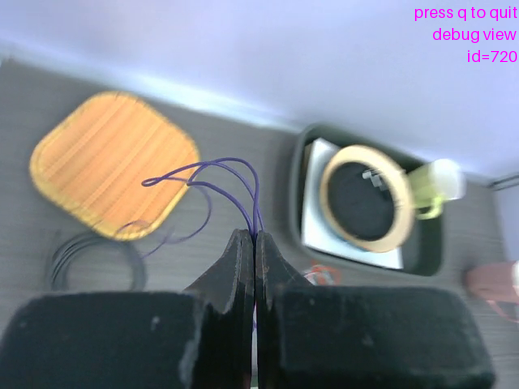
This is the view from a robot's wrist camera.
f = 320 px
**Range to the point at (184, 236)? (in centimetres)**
~49.7 cm

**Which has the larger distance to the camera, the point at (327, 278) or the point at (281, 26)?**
The point at (327, 278)

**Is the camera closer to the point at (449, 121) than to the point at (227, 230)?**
No

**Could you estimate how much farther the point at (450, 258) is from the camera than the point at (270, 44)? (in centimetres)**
~25.1 cm

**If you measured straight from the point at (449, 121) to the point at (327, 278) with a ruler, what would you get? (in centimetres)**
~39.2 cm

